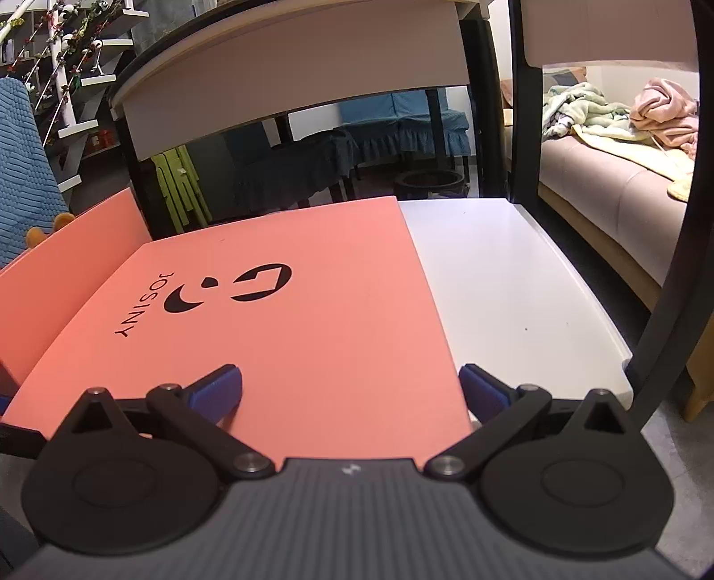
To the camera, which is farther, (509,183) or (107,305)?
(509,183)

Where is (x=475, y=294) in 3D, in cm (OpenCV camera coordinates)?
(9.7, 0.2, 24.8)

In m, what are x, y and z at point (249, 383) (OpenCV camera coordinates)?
(-0.045, 0.041, 0.140)

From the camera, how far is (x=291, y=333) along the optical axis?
0.167m

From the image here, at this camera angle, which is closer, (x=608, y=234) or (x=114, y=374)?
(x=114, y=374)

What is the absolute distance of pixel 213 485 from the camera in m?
0.048

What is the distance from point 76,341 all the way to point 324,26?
52.6cm

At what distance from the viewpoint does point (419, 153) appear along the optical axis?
5.607ft

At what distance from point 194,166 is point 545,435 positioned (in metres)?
2.141

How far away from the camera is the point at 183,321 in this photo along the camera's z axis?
0.195 metres

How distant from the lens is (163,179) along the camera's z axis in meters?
1.554

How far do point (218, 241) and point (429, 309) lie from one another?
230 millimetres

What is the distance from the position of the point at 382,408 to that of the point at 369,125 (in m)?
1.794

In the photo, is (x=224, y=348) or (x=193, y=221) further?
(x=193, y=221)

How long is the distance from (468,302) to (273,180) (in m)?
1.076

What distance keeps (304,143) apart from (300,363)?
1.157 m

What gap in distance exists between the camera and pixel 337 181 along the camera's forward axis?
1.141 metres

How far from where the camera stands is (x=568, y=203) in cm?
85.2

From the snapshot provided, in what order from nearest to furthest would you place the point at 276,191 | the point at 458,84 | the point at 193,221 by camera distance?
the point at 458,84
the point at 276,191
the point at 193,221

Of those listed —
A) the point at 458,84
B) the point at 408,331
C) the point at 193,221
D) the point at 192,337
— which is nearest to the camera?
the point at 408,331

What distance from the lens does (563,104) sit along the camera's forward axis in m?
0.844

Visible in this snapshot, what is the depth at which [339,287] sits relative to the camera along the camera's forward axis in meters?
0.195

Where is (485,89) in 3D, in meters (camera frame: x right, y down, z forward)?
(0.219, -0.326, 0.436)
